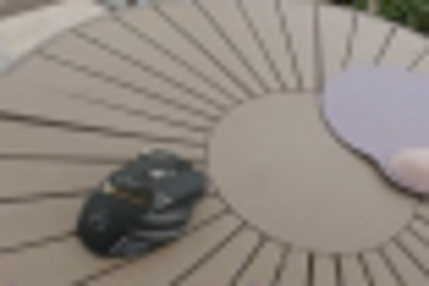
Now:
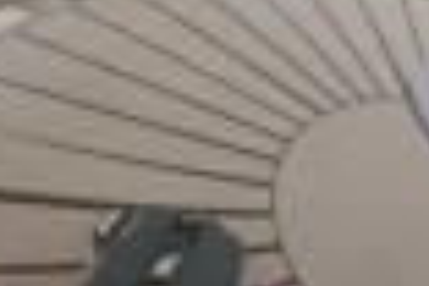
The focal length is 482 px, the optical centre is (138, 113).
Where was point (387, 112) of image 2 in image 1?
[298, 98]
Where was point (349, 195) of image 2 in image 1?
[252, 142]
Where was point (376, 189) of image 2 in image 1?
[271, 141]
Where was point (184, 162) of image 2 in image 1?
[163, 116]
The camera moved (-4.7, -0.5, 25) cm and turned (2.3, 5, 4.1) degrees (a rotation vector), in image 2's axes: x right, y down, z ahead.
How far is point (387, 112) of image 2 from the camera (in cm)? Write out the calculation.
In image 1: (298, 98)
Lens distortion: too large to triangulate
Depth ≈ 33.9 cm
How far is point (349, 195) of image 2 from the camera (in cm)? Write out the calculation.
In image 1: (252, 142)
Lens distortion: too large to triangulate
Depth ≈ 27.3 cm
